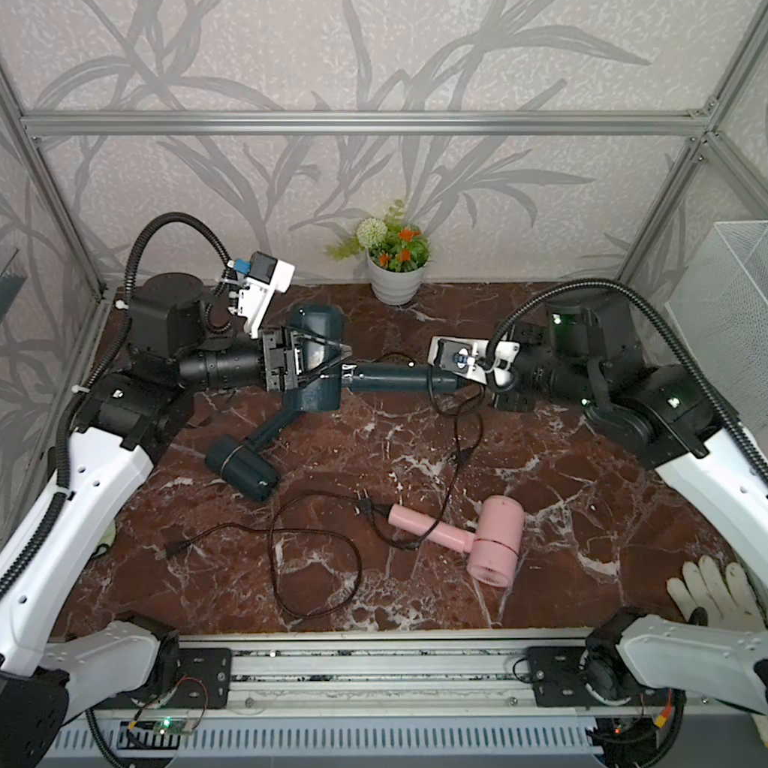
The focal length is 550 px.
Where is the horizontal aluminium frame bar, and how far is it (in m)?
(668, 123), 0.966 m
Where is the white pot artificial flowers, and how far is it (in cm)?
(397, 254), 107.7 cm
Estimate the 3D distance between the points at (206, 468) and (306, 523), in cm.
19.4
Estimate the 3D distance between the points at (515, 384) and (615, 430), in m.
0.129
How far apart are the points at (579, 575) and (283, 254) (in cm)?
81.9
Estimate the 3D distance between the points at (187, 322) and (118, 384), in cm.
8.5
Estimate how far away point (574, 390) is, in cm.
52.6
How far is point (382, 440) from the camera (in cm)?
98.9
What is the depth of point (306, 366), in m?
0.595
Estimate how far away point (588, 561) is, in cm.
85.3
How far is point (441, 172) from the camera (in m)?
1.066
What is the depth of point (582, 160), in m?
1.048
